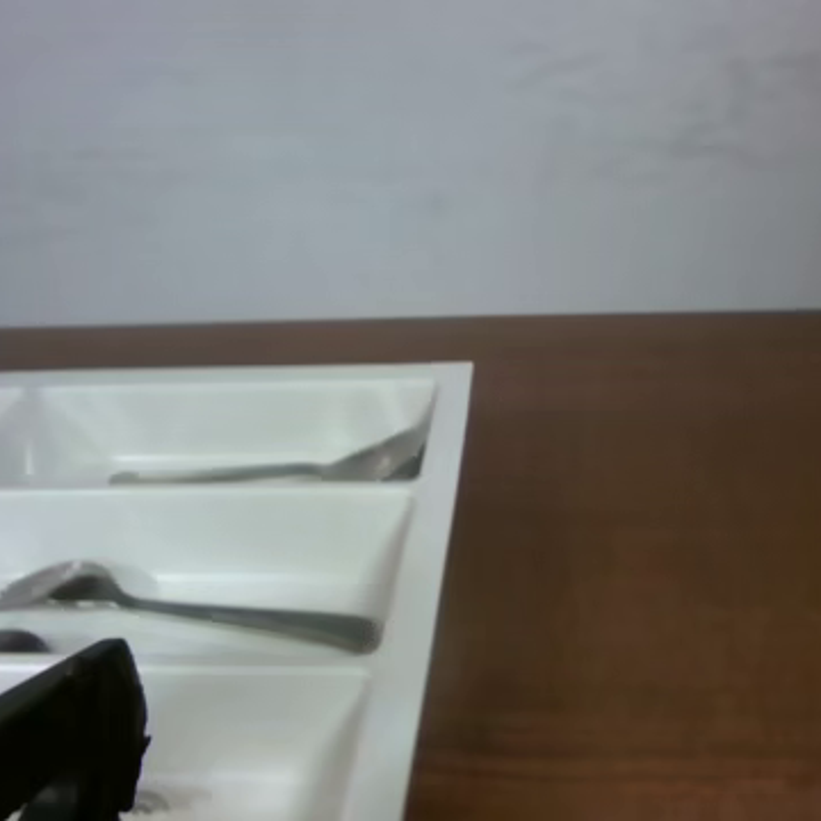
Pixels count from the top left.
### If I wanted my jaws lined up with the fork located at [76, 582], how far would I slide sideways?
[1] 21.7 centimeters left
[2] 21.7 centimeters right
1

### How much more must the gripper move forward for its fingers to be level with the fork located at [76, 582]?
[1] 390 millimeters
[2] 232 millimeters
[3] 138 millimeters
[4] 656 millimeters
2

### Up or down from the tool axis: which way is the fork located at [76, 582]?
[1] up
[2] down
2

